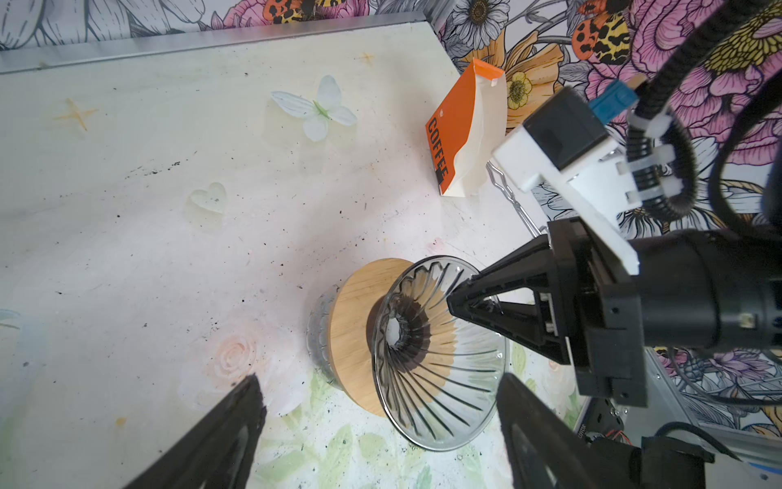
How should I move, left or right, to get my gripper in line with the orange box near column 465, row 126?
Right.
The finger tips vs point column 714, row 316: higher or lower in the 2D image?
Lower.
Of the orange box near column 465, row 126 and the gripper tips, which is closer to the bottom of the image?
The gripper tips.
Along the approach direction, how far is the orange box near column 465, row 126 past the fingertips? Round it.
13 inches.
